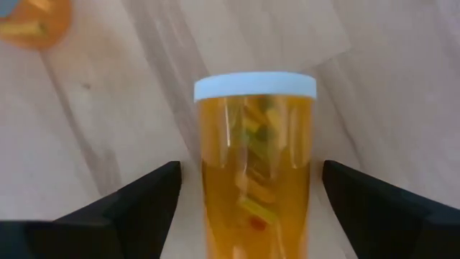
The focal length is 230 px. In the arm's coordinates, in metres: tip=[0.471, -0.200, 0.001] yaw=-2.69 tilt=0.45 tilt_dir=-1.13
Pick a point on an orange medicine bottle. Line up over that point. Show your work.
Orange medicine bottle: at (254, 183)
Spot straight below the gripper: (253, 172)
Gap right in the picture ~ -0.002 m
Gap up in the picture ~ -0.001 m
Picture right, in the arm's axes = (cos(yaw), sin(yaw)) = (cos(-2.69), sin(-2.69)) = (-0.900, -0.436)
Picture up, in the arm's axes = (-sin(yaw), cos(yaw)) = (0.436, -0.900)
Move = gap right * picture right + gap up * picture up = -0.002 * (-0.900, -0.436) + (-0.001) * (0.436, -0.900) = (0.001, 0.002) m
Target = tip + move = (0.471, -0.200) + (0.001, 0.002) = (0.472, -0.198) m
Distance to move = sqrt(0.001**2 + 0.002**2) = 0.002 m
Lined up before the move (within 0.02 m)? 0.002 < 0.02, so yes
